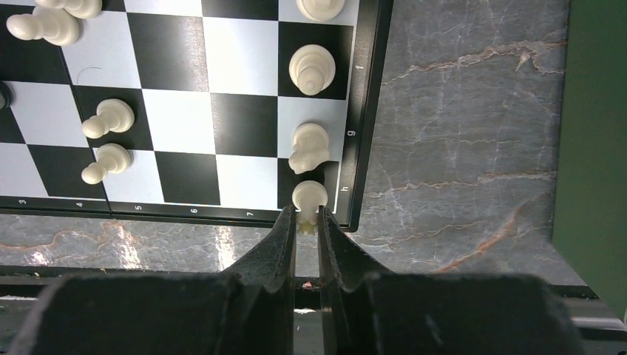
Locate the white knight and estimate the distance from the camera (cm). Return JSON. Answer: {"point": [309, 146], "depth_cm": 14.1}
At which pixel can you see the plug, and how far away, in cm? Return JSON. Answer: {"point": null, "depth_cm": null}
